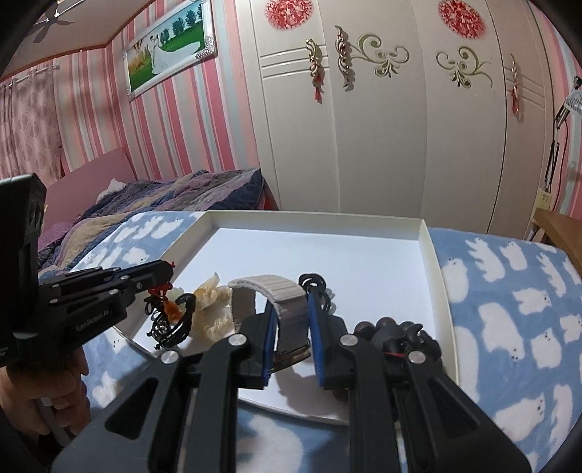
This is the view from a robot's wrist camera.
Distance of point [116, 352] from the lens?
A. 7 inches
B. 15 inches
A
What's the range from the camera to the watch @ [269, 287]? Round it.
4 inches
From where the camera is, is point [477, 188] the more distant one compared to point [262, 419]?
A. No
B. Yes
B
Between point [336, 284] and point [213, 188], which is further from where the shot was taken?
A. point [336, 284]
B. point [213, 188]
B
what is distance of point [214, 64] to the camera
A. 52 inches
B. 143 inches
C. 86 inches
A
